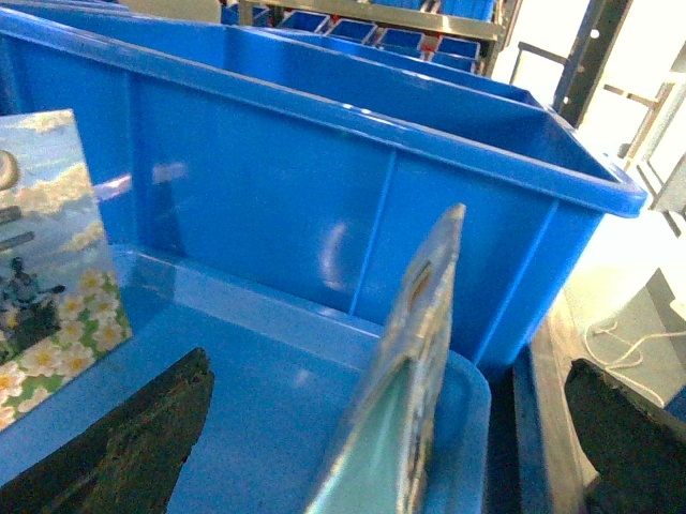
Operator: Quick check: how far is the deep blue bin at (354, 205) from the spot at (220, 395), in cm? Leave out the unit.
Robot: 15.0
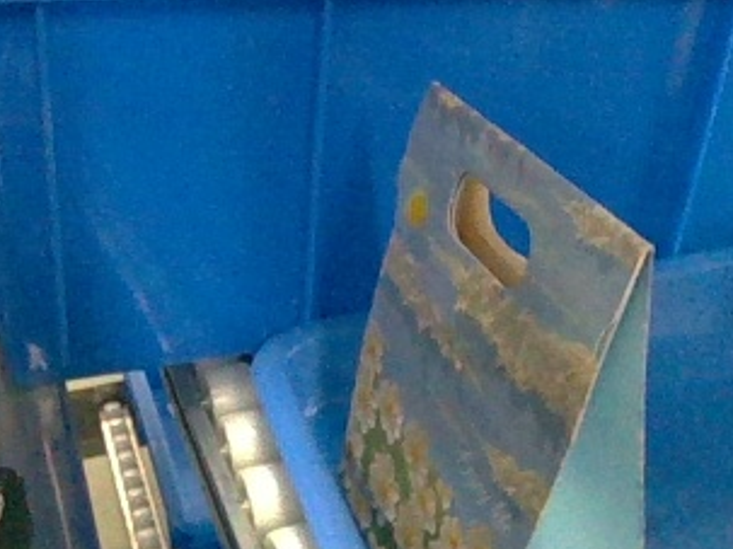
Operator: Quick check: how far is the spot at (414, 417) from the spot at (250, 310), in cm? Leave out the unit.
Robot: 12.3
